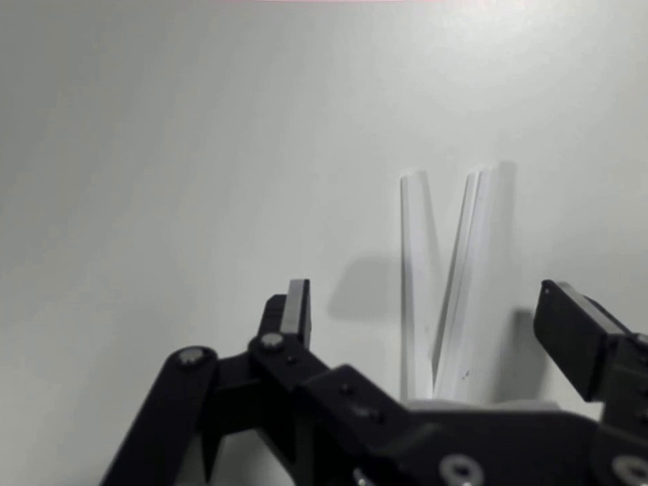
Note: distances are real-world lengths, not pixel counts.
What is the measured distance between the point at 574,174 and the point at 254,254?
0.404 ft

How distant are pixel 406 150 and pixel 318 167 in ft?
0.111

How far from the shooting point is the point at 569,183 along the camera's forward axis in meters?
0.170

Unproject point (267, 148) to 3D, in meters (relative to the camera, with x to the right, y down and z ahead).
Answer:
(-0.022, -0.037, 0.178)

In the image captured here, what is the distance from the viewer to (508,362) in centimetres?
16.6

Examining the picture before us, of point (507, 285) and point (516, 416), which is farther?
point (507, 285)

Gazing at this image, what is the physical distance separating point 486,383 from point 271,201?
104mm

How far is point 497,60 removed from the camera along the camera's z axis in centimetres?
17.5

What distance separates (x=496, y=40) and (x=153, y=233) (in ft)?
0.494

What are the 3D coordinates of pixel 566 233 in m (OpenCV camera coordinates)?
(0.089, -0.003, 0.169)

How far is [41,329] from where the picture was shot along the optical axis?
0.178 meters

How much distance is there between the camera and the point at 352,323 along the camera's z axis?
0.171 meters

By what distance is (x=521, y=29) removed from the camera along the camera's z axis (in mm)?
175

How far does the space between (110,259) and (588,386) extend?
0.546ft

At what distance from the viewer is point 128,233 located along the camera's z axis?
0.586 ft

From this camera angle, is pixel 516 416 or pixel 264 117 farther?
pixel 264 117

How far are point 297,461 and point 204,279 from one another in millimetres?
90

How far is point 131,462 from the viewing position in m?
0.077

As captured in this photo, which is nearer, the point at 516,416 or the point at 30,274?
the point at 516,416

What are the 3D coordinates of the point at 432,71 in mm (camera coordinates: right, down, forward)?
(42, -66, 176)

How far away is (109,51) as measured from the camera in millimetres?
185
